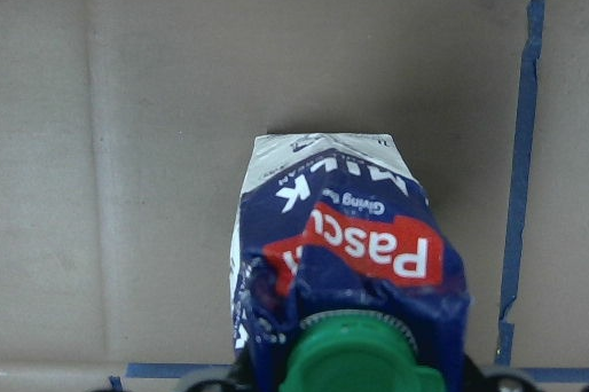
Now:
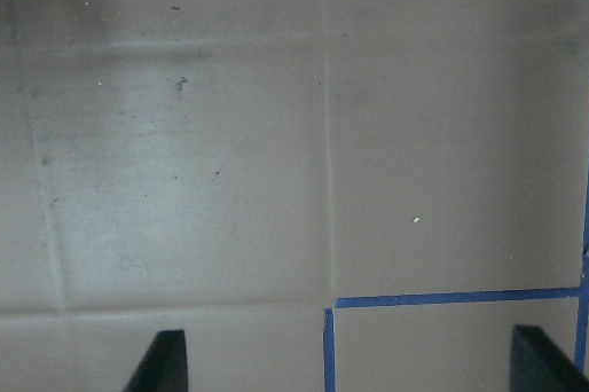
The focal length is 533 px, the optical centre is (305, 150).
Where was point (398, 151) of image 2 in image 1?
[217, 145]
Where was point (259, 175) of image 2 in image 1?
[6, 170]
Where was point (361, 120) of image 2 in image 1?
[160, 94]
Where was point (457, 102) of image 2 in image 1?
[308, 73]
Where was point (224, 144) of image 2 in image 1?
out of view
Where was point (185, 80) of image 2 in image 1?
out of view
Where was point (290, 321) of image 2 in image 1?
[60, 391]
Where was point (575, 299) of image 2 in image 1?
hidden
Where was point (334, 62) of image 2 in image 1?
out of view
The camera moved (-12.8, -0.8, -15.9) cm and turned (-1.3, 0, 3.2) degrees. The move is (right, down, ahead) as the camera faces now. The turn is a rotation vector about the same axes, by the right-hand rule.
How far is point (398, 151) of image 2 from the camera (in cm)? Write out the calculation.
Same point in image 1: (217, 145)
Lens distortion: small
Without the rotation = (217, 145) rotated by (1.3, 0, -3.2) degrees = (216, 138)
Disparity in x = 216 - 398 = -182 px
Pixels from centre = 216 - 305 = -89 px
Depth = (focal length * move right - pixels from centre * move ahead) / disparity = (533 * (-12.8) - (-89) * (-15.9)) / (-182) = (-6822.4 - 1415.1) / (-182) = -8237.5 / (-182) = 45.3 cm
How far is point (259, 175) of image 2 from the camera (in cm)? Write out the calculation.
Same point in image 1: (6, 170)
Lens distortion: small
Without the rotation = (6, 170) rotated by (1.3, 0, -3.2) degrees = (8, 175)
Disparity in x = 8 - 259 = -251 px
Pixels from centre = 8 - 305 = -297 px
Depth = (focal length * move right - pixels from centre * move ahead) / disparity = (533 * (-12.8) - (-297) * (-15.9)) / (-251) = (-6822.4 - 4722.3) / (-251) = -11544.7 / (-251) = 46.0 cm
